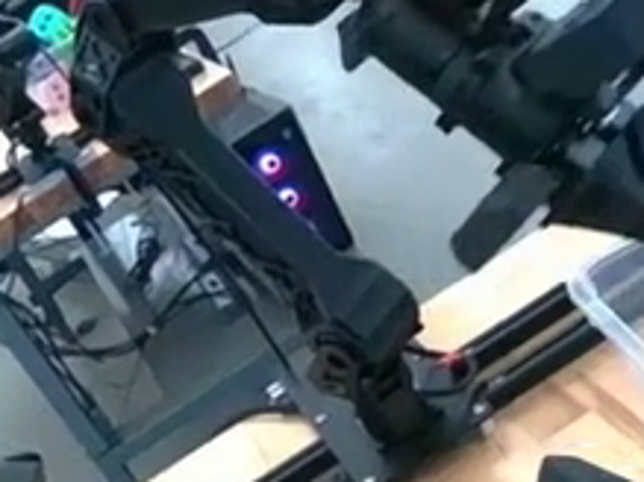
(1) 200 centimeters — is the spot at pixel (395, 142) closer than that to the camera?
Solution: Nope.
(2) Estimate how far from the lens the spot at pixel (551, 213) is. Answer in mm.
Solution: Roughly 514 millimeters from the viewpoint.
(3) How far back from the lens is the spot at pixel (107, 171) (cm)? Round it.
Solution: 191 centimeters, roughly.
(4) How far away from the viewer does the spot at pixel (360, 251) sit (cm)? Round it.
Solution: It's about 285 centimeters away.
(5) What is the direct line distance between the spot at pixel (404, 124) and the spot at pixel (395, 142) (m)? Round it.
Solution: About 0.12 meters apart.
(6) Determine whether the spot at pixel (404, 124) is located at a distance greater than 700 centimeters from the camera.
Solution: Nope.
